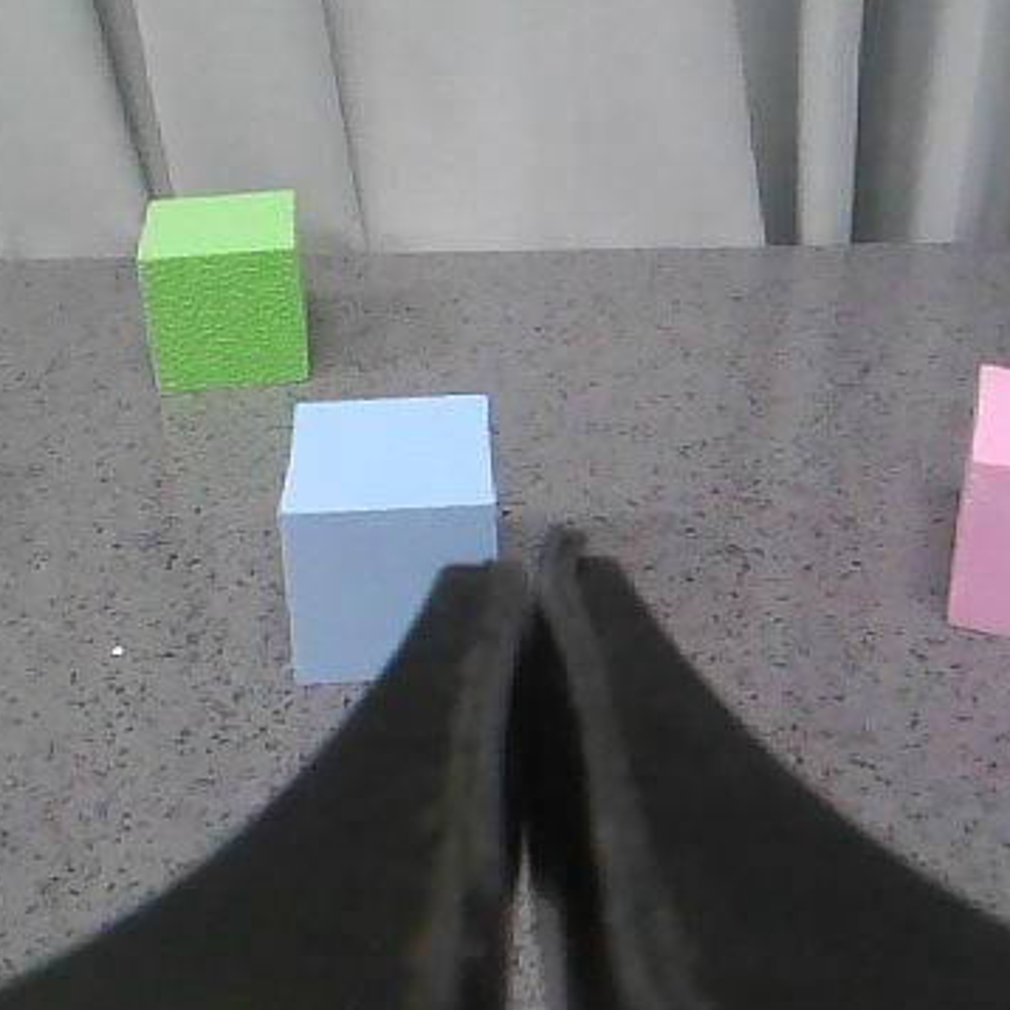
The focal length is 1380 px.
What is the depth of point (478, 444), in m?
0.408
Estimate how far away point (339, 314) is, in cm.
62.0
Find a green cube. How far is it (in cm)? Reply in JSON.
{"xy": [218, 252], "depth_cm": 53.6}
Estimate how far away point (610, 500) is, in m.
0.486
